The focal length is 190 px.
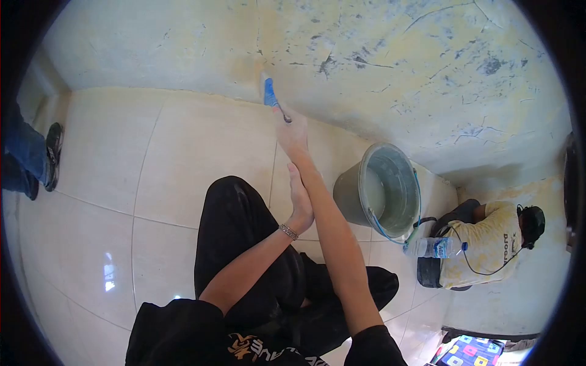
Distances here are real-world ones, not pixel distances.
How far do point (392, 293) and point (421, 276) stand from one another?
45.4 centimetres

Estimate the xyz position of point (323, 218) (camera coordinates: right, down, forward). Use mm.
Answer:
(54, 52, 305)

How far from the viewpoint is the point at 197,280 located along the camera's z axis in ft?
1.105

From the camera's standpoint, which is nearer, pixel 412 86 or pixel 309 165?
pixel 309 165

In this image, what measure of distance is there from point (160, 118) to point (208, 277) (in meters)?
0.481

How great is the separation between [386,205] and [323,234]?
0.419m

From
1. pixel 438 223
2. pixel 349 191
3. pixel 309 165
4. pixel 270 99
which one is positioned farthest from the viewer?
pixel 438 223

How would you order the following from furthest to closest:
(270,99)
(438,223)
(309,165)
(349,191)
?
(438,223) → (349,191) → (270,99) → (309,165)

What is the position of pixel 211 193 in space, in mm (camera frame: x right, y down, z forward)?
(-152, 13, 338)

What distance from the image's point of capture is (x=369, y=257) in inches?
25.13

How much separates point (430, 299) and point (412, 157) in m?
0.845

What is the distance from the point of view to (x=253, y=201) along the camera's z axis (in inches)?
13.55

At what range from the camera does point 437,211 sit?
0.834 meters

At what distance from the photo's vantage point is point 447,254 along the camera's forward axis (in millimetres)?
488

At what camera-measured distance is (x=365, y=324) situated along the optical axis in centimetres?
19.8

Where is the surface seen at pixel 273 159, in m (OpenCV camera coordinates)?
(-0.052, -0.082, 0.562)

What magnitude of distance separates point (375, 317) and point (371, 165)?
53.1 cm

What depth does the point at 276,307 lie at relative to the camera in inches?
14.70

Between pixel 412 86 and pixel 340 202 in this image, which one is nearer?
pixel 412 86

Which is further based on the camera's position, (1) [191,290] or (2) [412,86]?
(2) [412,86]

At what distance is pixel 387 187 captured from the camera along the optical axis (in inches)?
24.20

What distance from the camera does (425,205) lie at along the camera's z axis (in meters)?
0.830

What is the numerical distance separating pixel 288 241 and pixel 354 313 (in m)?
0.179
